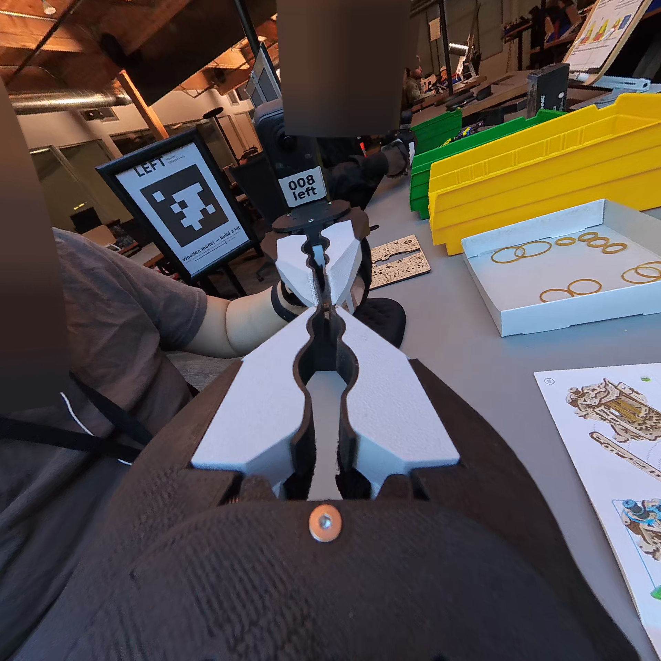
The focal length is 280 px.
In the depth comparison of the point at (615,352) and the point at (143,208), the closer one is the point at (615,352).
Measured from the camera, the point at (587,422) is 20 cm away.
Weighing the point at (471,352) against the point at (426,94) for camera distance, the nearer is the point at (471,352).
In the real scene, the point at (143,208) and the point at (471,352) are separated by 77 cm, point to point.
The estimated distance from the point at (615,352) to the point at (426,94) is 462 cm.
